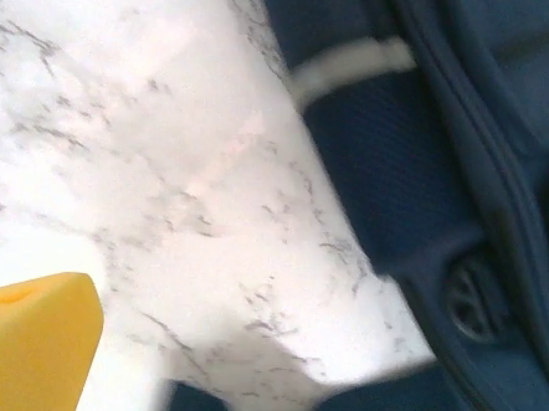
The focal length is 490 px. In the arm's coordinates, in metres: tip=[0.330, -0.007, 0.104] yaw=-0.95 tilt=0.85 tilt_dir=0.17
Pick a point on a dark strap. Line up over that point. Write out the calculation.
Dark strap: pixel (415, 396)
Where the gripper would land: (231, 285)
Gap right in the picture ~ 0.078 m
Gap up in the picture ~ -0.045 m
Picture right, in the arm's axes = (cos(yaw), sin(yaw)) = (cos(-0.95), sin(-0.95)) = (0.582, -0.813)
Picture up, in the arm's axes = (-sin(yaw), cos(yaw)) = (0.813, 0.582)
Move = gap right * picture right + gap up * picture up = 0.078 * (0.582, -0.813) + (-0.045) * (0.813, 0.582) = (0.009, -0.090) m
Goal = tip + move = (0.330, -0.007) + (0.009, -0.090) = (0.339, -0.097) m
Distance to move = sqrt(0.009**2 + (-0.090)**2) = 0.090 m
Lined up already (within 0.02 m)? 0.090 >= 0.02, so no
